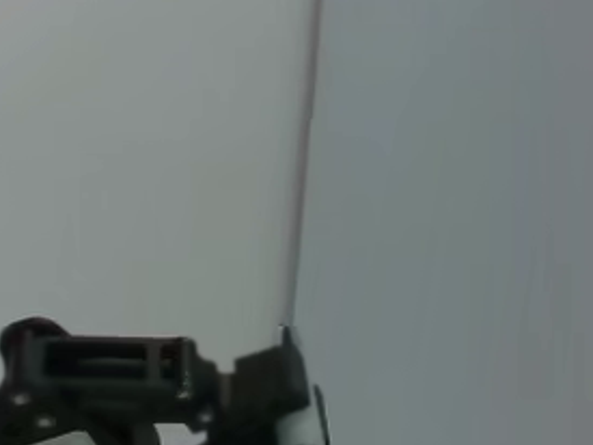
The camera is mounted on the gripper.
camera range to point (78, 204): 87.5 centimetres
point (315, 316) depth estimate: 91.9 centimetres
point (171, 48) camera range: 90.9 centimetres
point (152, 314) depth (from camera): 89.5 centimetres
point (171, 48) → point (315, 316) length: 21.3 centimetres
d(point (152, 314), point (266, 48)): 21.0 centimetres
